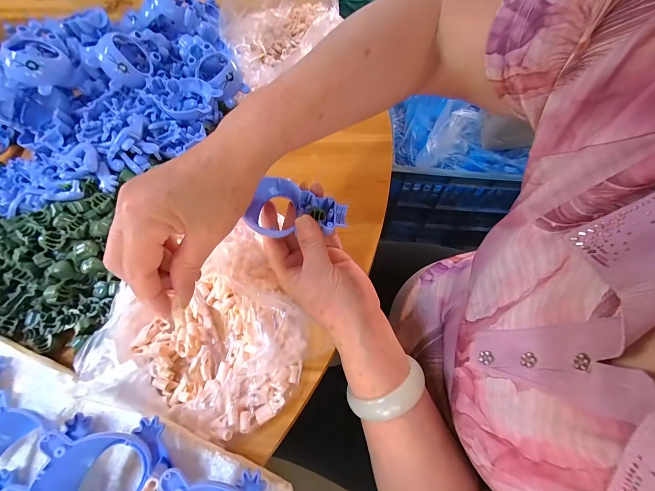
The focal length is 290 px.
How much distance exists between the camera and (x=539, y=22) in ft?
0.605

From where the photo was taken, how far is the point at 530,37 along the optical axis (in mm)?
189

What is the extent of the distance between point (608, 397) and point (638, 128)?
15.5 cm

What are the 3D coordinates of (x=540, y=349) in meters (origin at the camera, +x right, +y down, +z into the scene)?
(0.146, 0.071, 0.199)

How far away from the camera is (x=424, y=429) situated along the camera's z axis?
233 mm

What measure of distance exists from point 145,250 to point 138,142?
8.87 inches

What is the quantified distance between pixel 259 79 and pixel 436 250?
15.61 inches

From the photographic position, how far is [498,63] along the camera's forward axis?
20.9 centimetres

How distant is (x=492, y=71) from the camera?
0.216 m

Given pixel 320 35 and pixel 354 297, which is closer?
pixel 354 297

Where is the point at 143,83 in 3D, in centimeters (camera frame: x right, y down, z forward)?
(-23.2, -20.4, 36.6)

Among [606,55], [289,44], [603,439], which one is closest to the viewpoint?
[603,439]

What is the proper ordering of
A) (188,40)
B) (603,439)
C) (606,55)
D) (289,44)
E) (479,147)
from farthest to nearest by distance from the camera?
(479,147) → (289,44) → (188,40) → (606,55) → (603,439)

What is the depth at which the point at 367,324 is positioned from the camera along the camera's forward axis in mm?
234

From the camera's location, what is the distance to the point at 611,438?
152mm

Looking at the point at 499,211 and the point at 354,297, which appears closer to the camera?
the point at 354,297

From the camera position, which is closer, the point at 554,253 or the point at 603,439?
the point at 603,439

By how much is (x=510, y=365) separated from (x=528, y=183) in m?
0.153

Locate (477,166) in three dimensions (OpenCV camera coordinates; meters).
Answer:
(0.452, -0.240, 0.876)

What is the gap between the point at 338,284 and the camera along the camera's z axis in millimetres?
226

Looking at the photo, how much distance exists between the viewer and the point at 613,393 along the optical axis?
0.159m

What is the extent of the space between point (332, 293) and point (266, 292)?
0.072m

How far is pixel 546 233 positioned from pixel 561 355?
0.084 metres
